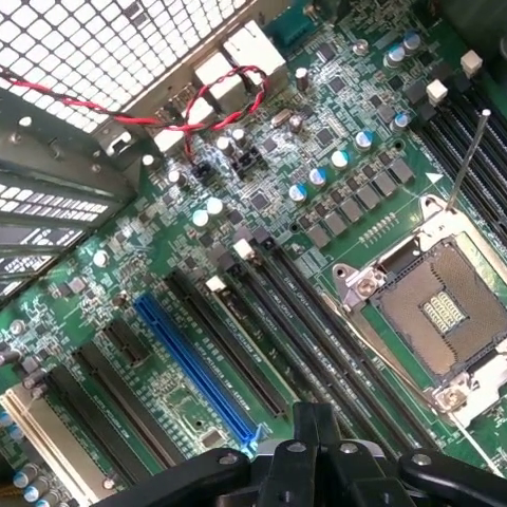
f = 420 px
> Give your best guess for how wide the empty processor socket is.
Around 0.050m.
